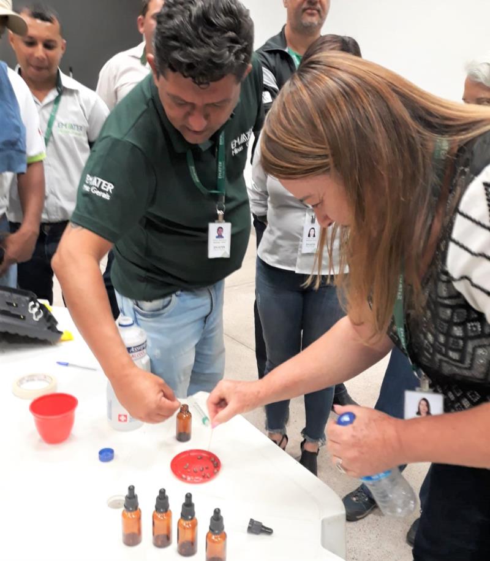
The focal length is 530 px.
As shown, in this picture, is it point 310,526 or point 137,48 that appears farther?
point 137,48

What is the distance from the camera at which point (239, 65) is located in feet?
3.55

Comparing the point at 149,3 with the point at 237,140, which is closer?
the point at 237,140

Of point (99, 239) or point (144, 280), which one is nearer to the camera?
point (99, 239)

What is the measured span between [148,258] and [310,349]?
1.72ft

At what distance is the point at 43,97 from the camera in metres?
2.39

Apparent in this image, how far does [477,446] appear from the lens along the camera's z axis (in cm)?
75

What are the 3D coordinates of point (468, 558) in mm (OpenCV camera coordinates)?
(382, 476, 910)

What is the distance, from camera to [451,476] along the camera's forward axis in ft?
2.97

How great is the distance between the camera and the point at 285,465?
1069 millimetres

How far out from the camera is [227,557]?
857 mm

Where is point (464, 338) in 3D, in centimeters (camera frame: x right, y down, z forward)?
(32, 8, 77)

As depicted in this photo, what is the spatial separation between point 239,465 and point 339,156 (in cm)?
65

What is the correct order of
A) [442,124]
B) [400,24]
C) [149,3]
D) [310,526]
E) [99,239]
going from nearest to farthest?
[442,124] → [310,526] → [99,239] → [149,3] → [400,24]

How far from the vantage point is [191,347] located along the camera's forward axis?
155 centimetres

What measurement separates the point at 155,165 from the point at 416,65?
9.80ft

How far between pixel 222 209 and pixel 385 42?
2965 millimetres

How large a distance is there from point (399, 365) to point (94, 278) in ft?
3.56

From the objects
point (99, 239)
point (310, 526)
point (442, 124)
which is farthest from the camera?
point (99, 239)

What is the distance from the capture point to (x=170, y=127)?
1.20 metres

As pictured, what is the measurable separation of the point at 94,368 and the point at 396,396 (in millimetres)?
970

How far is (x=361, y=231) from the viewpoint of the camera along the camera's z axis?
779 mm

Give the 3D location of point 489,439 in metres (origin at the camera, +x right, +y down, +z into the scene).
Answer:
(0.34, 0.22, 0.74)
